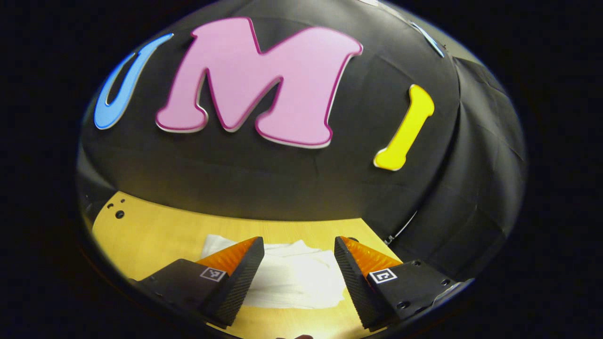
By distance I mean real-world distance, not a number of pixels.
Straight-line distance, point [270, 193] to point [370, 94]: 356 mm.
Looking at point [288, 215] and point [370, 94], the camera sits closer to point [370, 94].
Seen from the camera, point [374, 159] lies further off than point [253, 90] by about 150 mm.
The distance of point [184, 246] from point [253, 90] is about 469 mm.
The distance from the camera to point [199, 247] is 296 mm.
The camera sees point [184, 246] at a depth of 276 mm.
From the viewpoint of this photo, point [270, 193] is 370 mm away.
